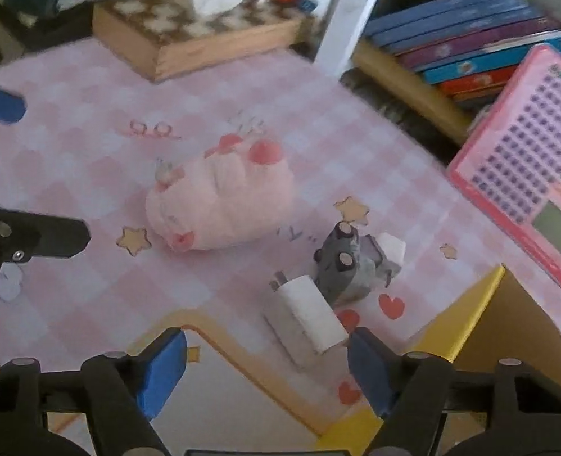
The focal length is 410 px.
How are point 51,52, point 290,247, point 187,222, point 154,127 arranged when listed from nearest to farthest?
1. point 187,222
2. point 290,247
3. point 154,127
4. point 51,52

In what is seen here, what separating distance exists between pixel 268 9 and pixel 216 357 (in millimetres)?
481

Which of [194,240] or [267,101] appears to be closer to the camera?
[194,240]

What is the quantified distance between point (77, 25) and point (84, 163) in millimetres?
254

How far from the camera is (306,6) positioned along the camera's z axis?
23.16 inches

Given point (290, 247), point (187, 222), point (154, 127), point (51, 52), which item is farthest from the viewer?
point (51, 52)

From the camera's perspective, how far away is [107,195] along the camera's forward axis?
32.3cm

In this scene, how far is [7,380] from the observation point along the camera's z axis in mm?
68

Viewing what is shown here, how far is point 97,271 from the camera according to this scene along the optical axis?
280 mm

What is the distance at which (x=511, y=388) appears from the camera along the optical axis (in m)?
0.07

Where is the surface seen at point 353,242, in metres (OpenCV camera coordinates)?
(0.055, 0.011, 0.316)

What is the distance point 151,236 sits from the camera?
31.3 centimetres

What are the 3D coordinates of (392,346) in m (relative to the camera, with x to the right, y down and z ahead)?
(0.090, 0.093, 0.317)

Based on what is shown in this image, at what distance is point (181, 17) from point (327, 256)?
341 mm

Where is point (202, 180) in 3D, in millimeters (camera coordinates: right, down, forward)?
(-52, -32, 277)

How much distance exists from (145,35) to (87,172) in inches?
7.22

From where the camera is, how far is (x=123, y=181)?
33.7 cm

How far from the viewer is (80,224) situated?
0.16 m

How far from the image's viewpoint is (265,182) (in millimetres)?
281

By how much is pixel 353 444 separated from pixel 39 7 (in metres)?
0.57

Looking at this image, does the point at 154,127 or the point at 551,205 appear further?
the point at 551,205

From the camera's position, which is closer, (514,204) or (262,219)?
(262,219)

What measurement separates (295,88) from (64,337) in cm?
40.1
